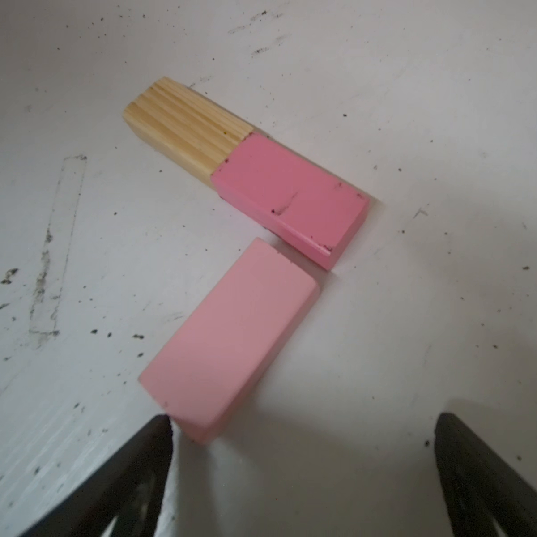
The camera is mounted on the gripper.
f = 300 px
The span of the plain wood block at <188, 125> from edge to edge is 33mm.
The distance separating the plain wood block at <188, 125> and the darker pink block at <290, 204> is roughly 63mm.
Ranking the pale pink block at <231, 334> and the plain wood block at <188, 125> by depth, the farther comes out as the plain wood block.
